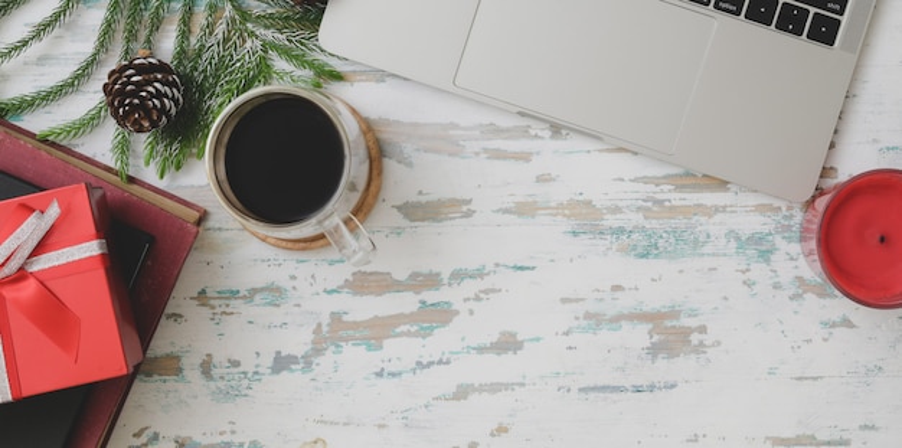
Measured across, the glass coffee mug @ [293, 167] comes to 3.6 inches.
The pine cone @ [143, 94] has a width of 1.7 inches.
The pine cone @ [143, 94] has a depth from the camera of 27.2 inches.
